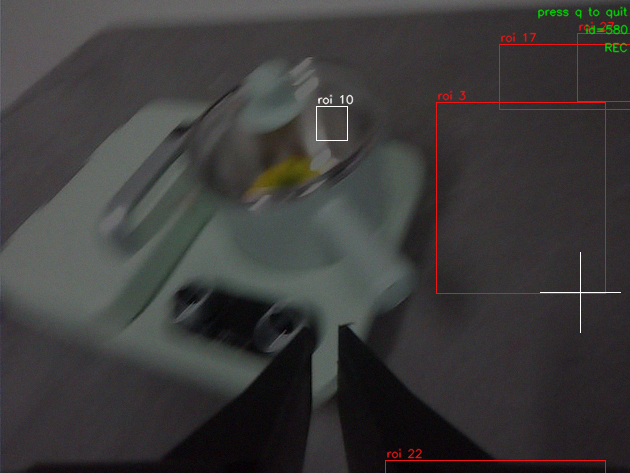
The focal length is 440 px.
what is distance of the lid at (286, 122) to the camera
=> It's 36.1 cm away.
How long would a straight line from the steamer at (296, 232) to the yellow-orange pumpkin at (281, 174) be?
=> Looks like 6.7 cm.
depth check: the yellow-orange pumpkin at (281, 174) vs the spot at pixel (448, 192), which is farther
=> My answer is the spot at pixel (448, 192).
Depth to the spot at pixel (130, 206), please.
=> That's 36.4 cm.
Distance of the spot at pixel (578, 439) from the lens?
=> Close to 29.4 cm.
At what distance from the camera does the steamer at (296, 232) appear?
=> 32.5 cm.
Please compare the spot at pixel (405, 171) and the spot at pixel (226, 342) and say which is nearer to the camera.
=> Looks like the spot at pixel (226, 342).
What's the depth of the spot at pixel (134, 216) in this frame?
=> Somewhere near 37.5 cm.
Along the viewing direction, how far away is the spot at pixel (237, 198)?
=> About 31.3 cm from the camera.
